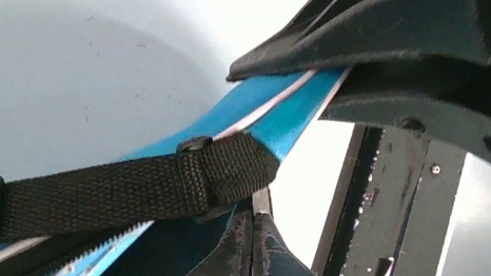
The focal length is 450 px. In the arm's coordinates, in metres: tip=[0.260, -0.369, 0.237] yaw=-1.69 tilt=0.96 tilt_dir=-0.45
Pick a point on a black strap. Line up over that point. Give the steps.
Black strap: at (168, 186)
Where the gripper would land: (136, 192)
Gap right in the image ≈ -0.030 m, after correcting for the viewing angle (in raw pixels, the point is right of the landing spot)
Gap up in the image ≈ 0.012 m
Image right, in the arm's axes = (cos(yaw), sin(yaw)) = (cos(-1.69), sin(-1.69)) = (-0.119, -0.993)
Image up, in the arm's axes = (-sin(yaw), cos(yaw)) = (0.993, -0.119)
Move = gap right * image right + gap up * image up = -0.030 * (-0.119, -0.993) + 0.012 * (0.993, -0.119) = (0.015, 0.028) m
New position = tip + move = (0.260, -0.369) + (0.015, 0.028) = (0.275, -0.341) m
Length of the move = sqrt(0.015^2 + 0.028^2) = 0.032 m
Lined up already (within 0.02 m)? 0.032 >= 0.02, so no
